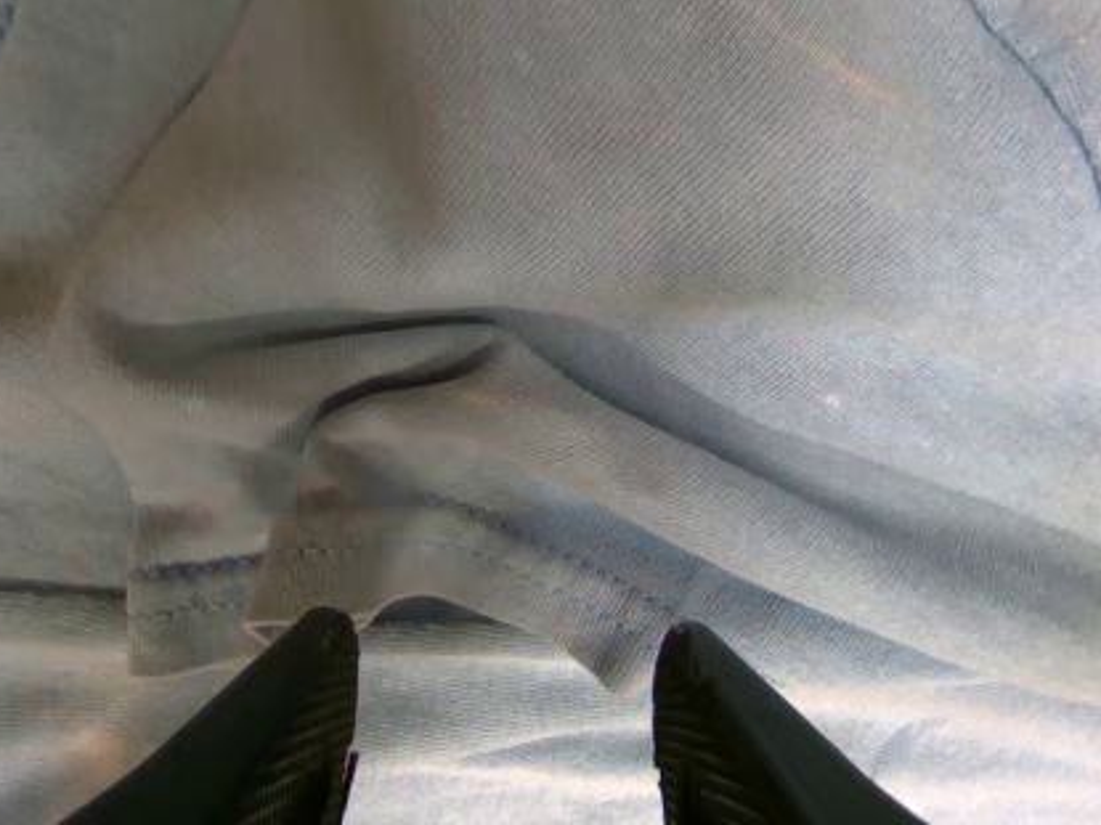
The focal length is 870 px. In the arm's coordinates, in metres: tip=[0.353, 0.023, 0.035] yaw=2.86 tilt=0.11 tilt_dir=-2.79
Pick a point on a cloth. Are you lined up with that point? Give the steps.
Cloth: at (606, 255)
Going straight down, the gripper lands at: (487, 497)
Error right in the picture ≈ 0.014 m
Error up in the picture ≈ 0.037 m
Picture right, in the arm's axes = (cos(yaw), sin(yaw)) = (cos(2.86), sin(2.86)) = (-0.961, 0.278)
Picture up, in the arm's axes = (-sin(yaw), cos(yaw)) = (-0.278, -0.961)
Move = error right * picture right + error up * picture up = 0.014 * (-0.961, 0.278) + 0.037 * (-0.278, -0.961) = (-0.024, -0.032) m
Target = tip + move = (0.353, 0.023) + (-0.024, -0.032) = (0.329, -0.009) m
Length of the move = sqrt((-0.024)^2 + (-0.032)^2) = 0.040 m
Lined up (within 0.02 m)? 0.040 >= 0.02, so no
